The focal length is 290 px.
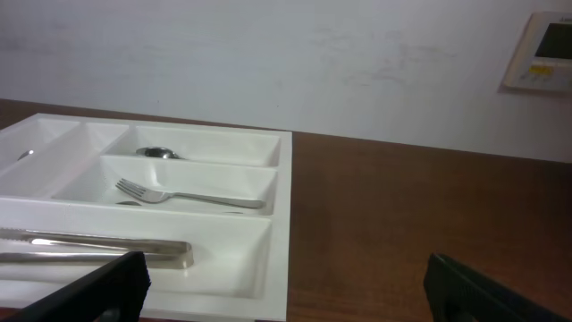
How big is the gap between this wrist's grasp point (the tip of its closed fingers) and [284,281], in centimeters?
15.5

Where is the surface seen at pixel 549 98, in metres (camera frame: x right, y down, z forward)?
(0.501, -0.115, 0.541)

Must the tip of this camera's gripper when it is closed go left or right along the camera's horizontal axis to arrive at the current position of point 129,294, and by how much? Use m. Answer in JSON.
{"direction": "left", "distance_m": 0.045}

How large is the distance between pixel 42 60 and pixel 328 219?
2.287 feet

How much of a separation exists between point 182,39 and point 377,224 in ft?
1.62

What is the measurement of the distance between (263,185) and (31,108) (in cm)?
59.9

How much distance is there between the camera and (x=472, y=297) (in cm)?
7.1

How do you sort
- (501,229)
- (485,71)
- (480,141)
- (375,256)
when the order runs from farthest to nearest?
(480,141) → (485,71) → (501,229) → (375,256)

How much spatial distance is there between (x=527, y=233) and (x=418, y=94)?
300 millimetres

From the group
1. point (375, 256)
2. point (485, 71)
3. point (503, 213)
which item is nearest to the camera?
point (375, 256)

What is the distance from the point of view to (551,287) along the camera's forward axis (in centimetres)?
30.7

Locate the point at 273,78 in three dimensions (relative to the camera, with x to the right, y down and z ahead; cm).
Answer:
(-1.9, -16.5, 58.7)

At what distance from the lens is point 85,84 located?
639mm

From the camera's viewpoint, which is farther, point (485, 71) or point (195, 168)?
point (485, 71)

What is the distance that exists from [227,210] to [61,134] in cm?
33.8

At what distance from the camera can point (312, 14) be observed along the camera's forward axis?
0.53m

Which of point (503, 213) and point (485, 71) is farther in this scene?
point (485, 71)

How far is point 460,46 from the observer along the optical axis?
1.707 ft

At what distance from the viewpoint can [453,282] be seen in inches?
3.10

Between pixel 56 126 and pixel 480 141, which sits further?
pixel 480 141

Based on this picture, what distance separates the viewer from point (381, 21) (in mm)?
517

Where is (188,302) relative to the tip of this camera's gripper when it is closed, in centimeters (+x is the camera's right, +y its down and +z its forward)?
(-6.9, 6.9, 11.5)

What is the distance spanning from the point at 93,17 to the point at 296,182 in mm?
523

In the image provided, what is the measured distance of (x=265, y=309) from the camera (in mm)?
213

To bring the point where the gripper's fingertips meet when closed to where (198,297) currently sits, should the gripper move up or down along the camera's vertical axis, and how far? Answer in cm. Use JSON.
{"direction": "down", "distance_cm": 6.8}

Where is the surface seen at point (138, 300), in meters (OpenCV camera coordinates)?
(-0.045, 0.044, 0.090)

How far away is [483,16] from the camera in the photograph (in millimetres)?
494
